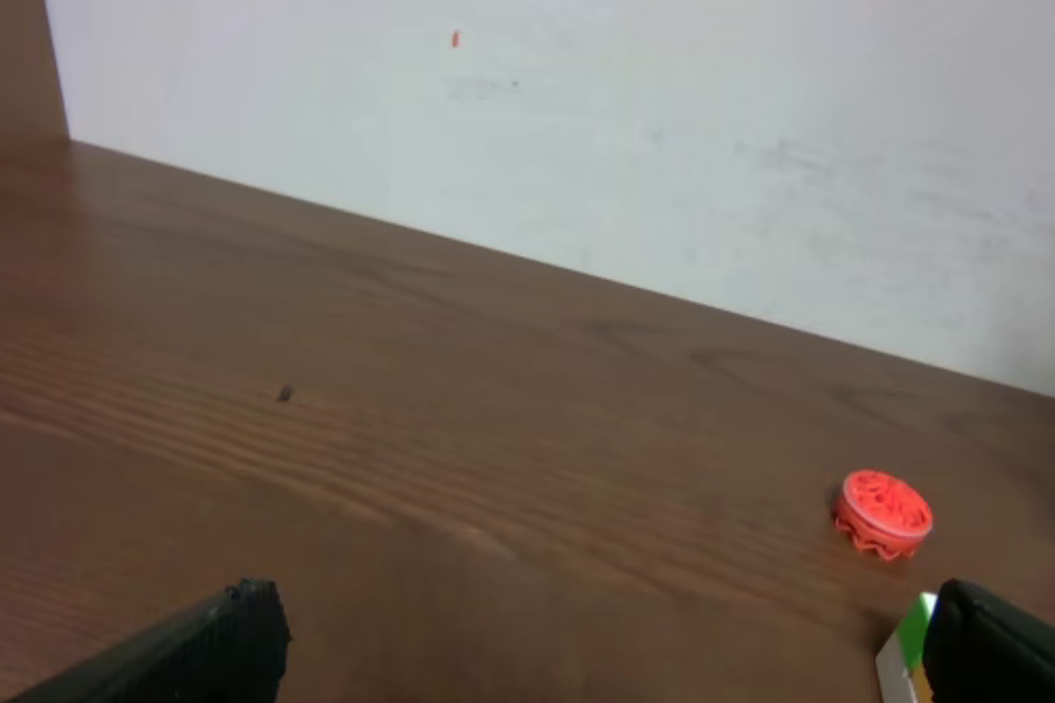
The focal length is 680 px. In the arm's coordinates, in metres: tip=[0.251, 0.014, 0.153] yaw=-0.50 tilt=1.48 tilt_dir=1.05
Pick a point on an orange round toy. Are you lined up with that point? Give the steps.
Orange round toy: pixel (885, 514)
Where the gripper would land if lowered vertically: below the picture
Error right in the picture: about 0.199 m
Error up in the picture: about 0.220 m
Picture right, in the arm's axes = (cos(yaw), sin(yaw)) = (cos(-0.50), sin(-0.50)) = (0.878, -0.479)
Picture up, in the arm's axes = (-sin(yaw), cos(yaw)) = (0.479, 0.878)
Move = error right * picture right + error up * picture up = 0.199 * (0.878, -0.479) + 0.220 * (0.479, 0.878) = (0.280, 0.098) m
Goal = tip + move = (0.251, 0.014) + (0.280, 0.098) = (0.531, 0.112) m
Length of the move = sqrt(0.280^2 + 0.098^2) = 0.297 m
Lined up (within 0.02 m)? 0.297 >= 0.02, so no
